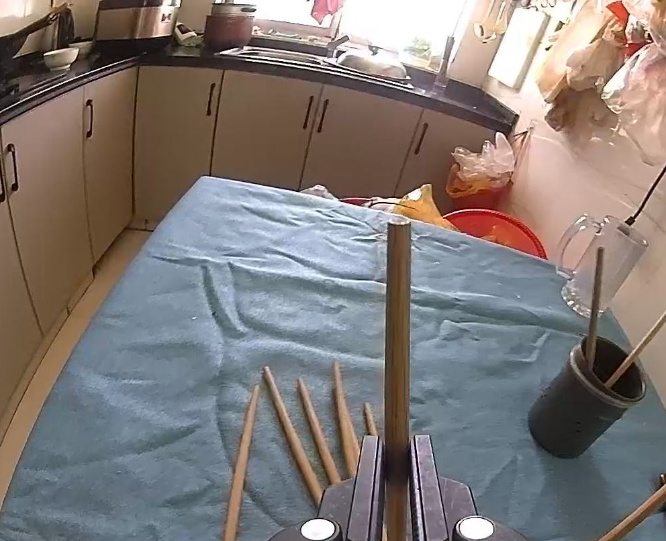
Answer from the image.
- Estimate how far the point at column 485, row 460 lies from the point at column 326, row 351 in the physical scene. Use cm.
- 17.7 centimetres
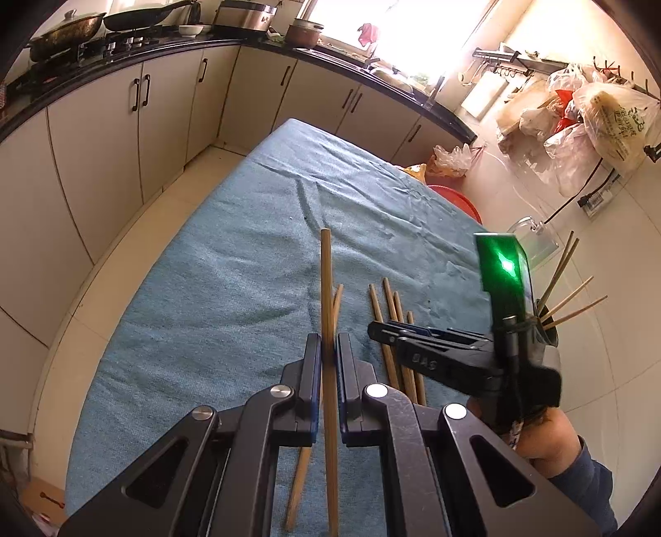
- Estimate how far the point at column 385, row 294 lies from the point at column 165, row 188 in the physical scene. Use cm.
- 131.5 centimetres
